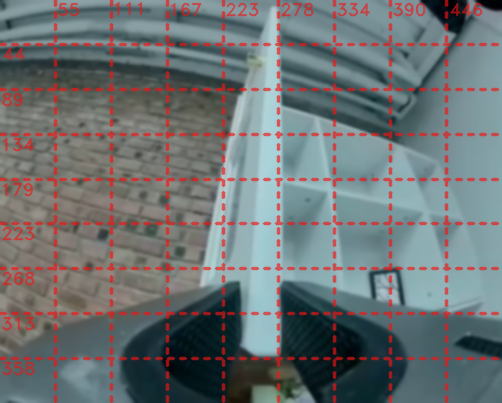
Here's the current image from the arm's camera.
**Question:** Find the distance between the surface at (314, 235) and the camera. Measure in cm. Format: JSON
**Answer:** {"estimate_cm": 56.6}

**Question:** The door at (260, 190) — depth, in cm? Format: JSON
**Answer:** {"estimate_cm": 12.7}

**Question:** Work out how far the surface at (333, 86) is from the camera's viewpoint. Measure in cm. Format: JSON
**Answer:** {"estimate_cm": 117.1}

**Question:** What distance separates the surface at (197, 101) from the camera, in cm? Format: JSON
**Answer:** {"estimate_cm": 102.4}

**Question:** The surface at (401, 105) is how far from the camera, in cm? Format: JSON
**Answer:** {"estimate_cm": 120.4}

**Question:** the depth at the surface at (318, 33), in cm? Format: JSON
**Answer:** {"estimate_cm": 87.3}

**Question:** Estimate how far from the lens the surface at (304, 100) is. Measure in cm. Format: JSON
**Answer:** {"estimate_cm": 129.0}

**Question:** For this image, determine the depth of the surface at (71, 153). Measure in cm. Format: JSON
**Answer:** {"estimate_cm": 70.5}

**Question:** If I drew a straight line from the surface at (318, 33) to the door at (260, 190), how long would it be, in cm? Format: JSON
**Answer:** {"estimate_cm": 122.0}

